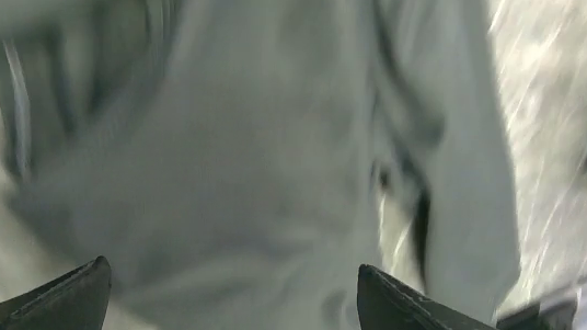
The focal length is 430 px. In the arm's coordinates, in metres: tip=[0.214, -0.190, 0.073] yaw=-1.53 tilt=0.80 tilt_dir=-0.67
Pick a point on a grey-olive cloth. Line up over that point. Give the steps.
Grey-olive cloth: pixel (213, 111)
Going straight down, the gripper lands at: (161, 224)
Gap right in the image ≈ 0.027 m
Gap up in the image ≈ 0.051 m
Image right, in the arm's axes = (cos(yaw), sin(yaw)) = (cos(-1.53), sin(-1.53)) = (0.041, -0.999)
Image up, in the arm's axes = (-sin(yaw), cos(yaw)) = (0.999, 0.041)
Move = gap right × image right + gap up × image up = 0.027 × (0.041, -0.999) + 0.051 × (0.999, 0.041) = (0.052, -0.025) m
New position = tip + move = (0.214, -0.190) + (0.052, -0.025) = (0.266, -0.215) m
Distance to move = √(0.052² + (-0.025)²) = 0.058 m
Lined up before the move (within 0.02 m)? 0.058 ≥ 0.02, so no
